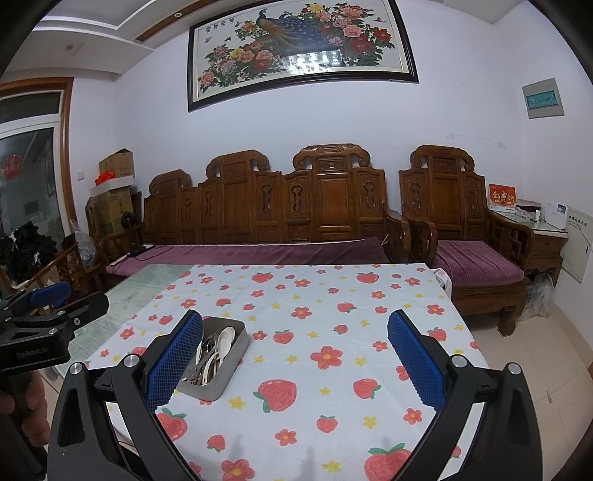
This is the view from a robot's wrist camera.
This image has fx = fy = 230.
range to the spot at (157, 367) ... 6.5 cm
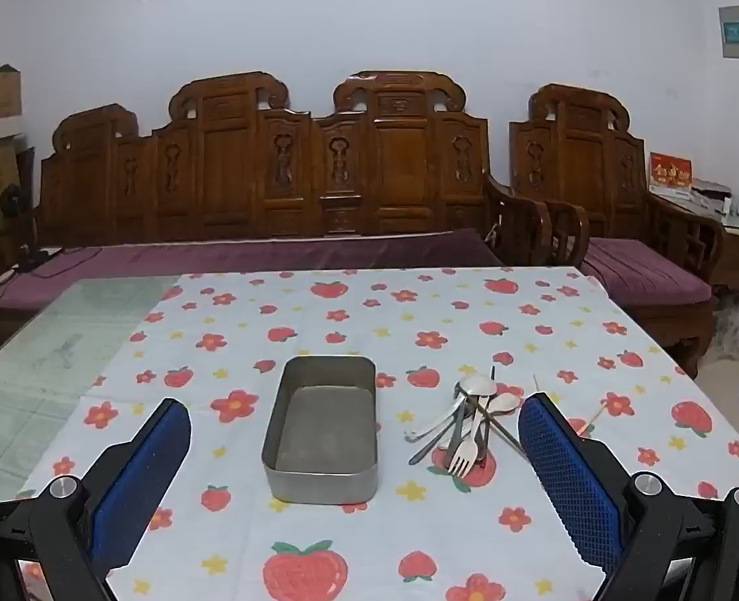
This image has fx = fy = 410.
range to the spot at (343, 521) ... 37.9 cm
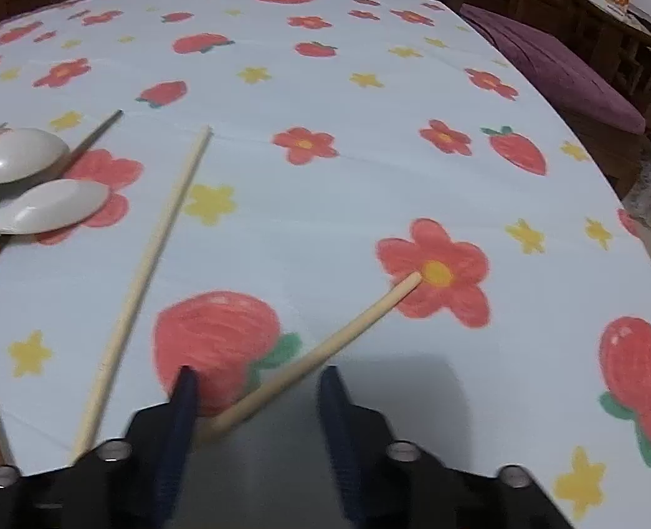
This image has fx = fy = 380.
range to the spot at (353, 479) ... 7.4 cm
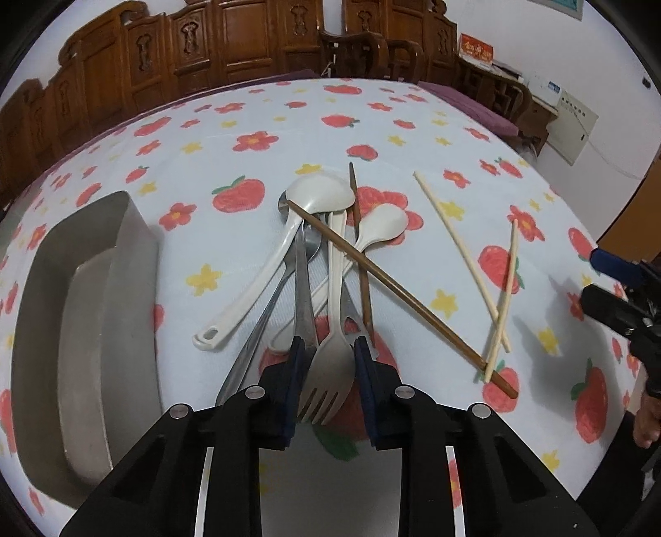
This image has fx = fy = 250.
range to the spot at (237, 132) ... 28.0 cm
